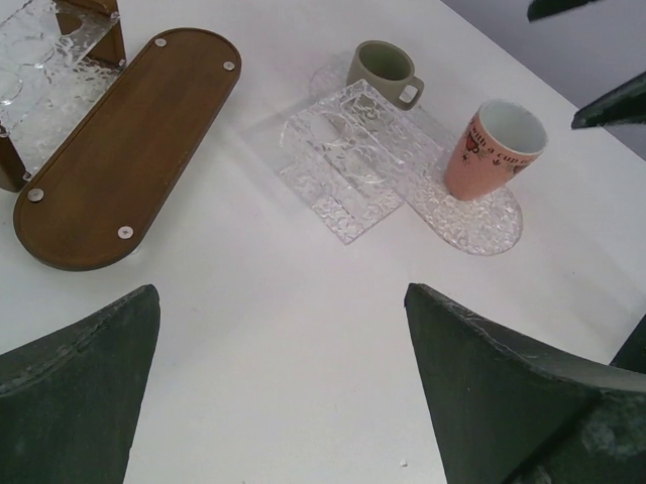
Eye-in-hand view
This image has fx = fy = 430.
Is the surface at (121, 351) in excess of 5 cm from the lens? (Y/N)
Y
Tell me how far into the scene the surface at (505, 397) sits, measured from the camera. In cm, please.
8.6 cm
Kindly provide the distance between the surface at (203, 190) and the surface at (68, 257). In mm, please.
133 mm
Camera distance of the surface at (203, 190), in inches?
15.6 in
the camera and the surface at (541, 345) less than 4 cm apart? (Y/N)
N
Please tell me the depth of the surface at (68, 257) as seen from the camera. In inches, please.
12.0 in
